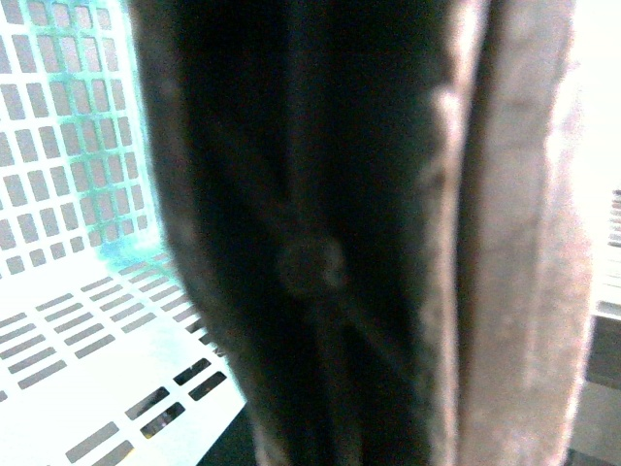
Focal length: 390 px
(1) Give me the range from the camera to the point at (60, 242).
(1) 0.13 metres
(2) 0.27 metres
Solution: 2
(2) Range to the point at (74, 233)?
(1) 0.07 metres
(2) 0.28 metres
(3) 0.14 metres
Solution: 2
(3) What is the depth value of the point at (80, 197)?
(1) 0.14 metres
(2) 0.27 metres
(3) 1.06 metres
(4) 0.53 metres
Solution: 2
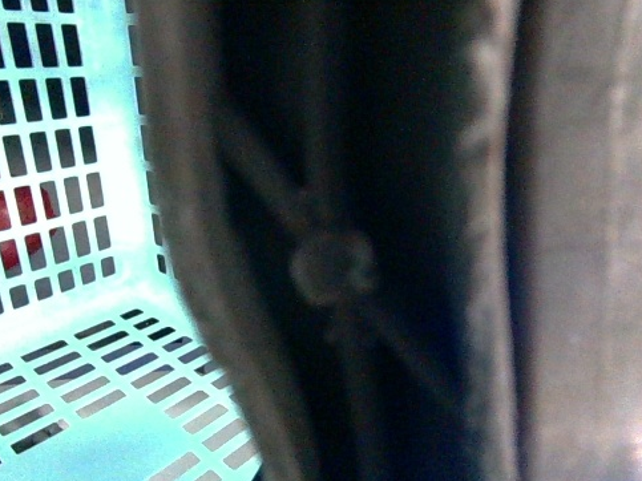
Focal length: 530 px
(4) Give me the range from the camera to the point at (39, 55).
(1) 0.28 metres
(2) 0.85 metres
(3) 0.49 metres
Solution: 1
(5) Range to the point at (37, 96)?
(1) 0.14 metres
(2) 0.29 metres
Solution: 2
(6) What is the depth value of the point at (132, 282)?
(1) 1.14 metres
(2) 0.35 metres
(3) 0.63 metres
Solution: 2
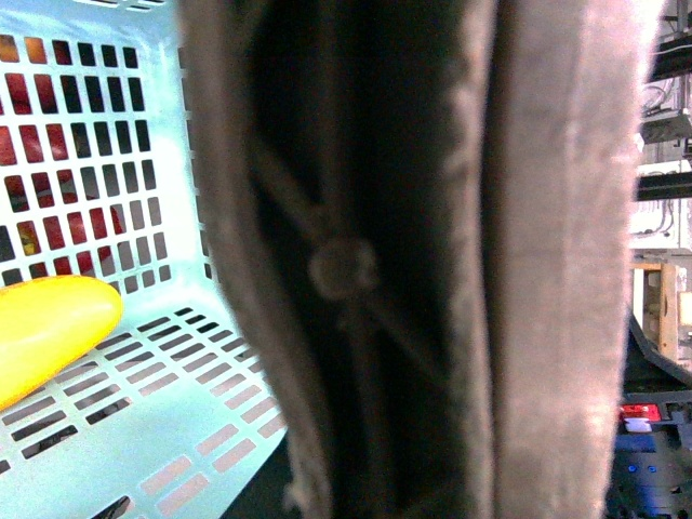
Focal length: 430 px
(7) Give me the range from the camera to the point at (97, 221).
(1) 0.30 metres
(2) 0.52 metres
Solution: 1
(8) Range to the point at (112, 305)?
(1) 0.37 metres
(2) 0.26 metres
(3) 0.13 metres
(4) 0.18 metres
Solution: 2
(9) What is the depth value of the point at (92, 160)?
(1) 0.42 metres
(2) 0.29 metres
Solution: 2
